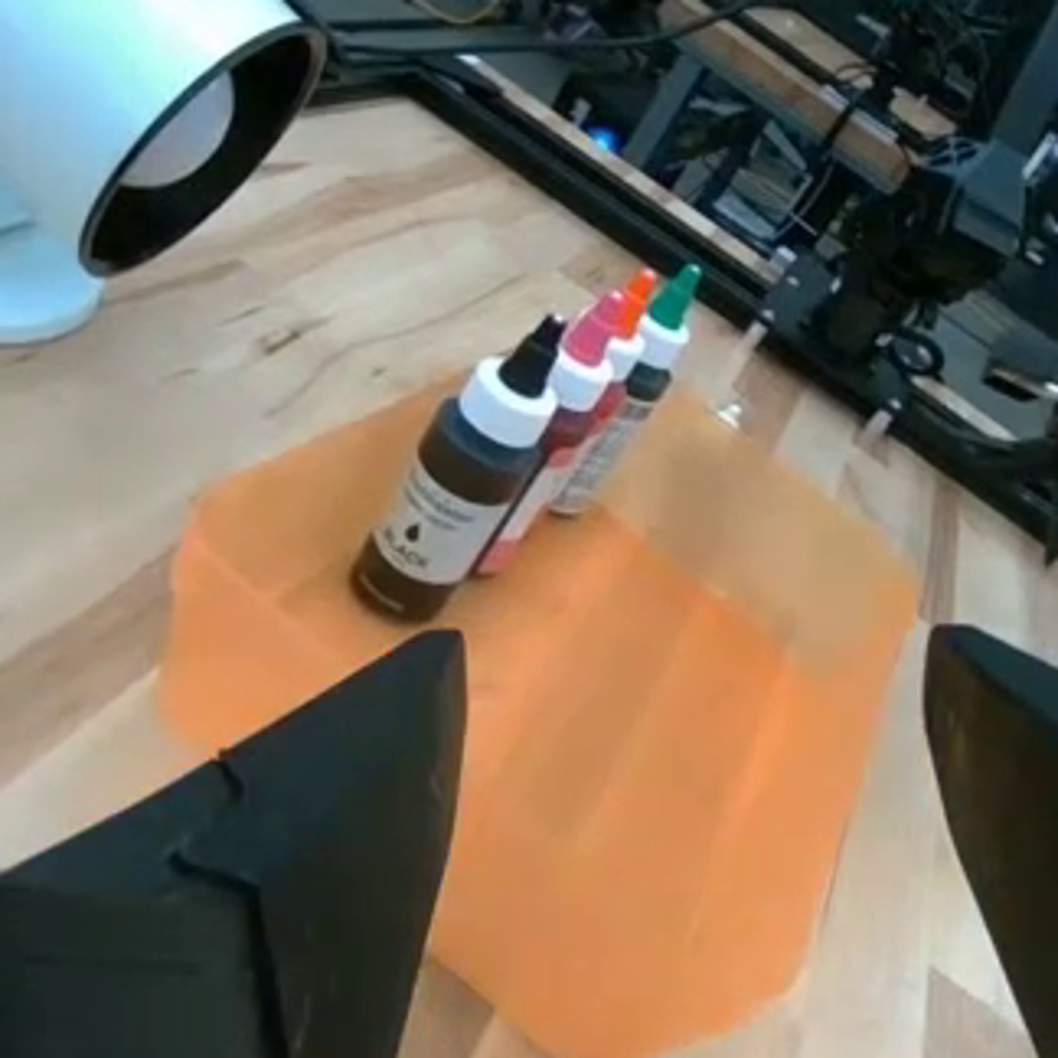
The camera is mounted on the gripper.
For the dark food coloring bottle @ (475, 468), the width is 3 cm.
